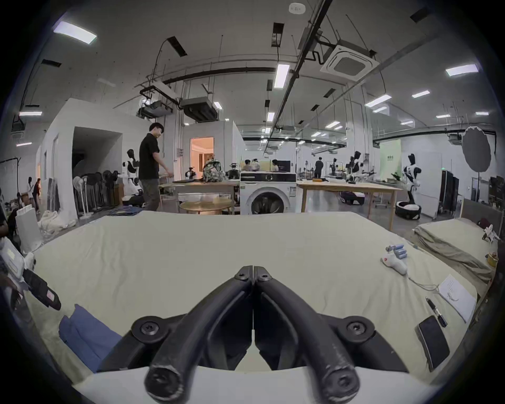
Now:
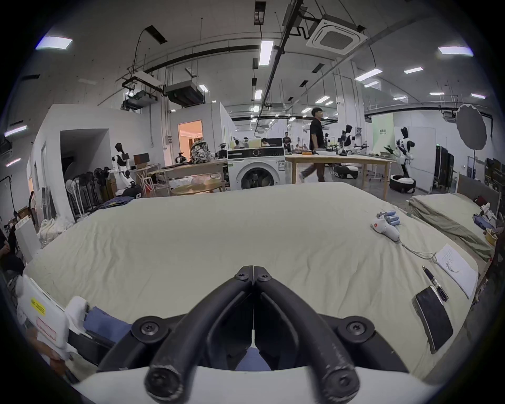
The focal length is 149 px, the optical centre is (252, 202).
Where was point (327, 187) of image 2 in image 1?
[338, 218]
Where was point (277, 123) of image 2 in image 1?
[286, 145]
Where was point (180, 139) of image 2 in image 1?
[191, 153]
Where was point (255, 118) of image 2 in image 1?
[265, 139]
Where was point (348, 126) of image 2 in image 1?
[357, 153]
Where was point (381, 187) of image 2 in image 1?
[387, 214]
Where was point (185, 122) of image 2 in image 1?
[198, 137]
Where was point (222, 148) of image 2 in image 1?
[233, 168]
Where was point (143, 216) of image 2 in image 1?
[154, 231]
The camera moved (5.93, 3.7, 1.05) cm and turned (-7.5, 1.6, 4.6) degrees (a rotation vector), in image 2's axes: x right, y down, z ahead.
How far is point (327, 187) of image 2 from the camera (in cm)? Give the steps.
In image 1: (338, 218)
Lens distortion: too large to triangulate
Estimated depth ≈ 94.5 cm
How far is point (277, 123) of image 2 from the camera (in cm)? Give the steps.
In image 1: (286, 145)
Lens distortion: too large to triangulate
Estimated depth ≈ 729.2 cm
